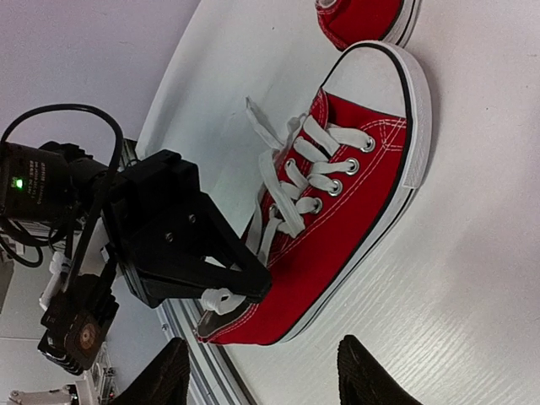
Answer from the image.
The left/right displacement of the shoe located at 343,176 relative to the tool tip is 44 mm to the right.
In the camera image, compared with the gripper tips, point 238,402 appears lower.
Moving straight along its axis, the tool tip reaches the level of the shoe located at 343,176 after 92 mm.
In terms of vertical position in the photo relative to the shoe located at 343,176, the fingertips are further down.
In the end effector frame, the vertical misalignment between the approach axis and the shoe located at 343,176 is 29 mm up.
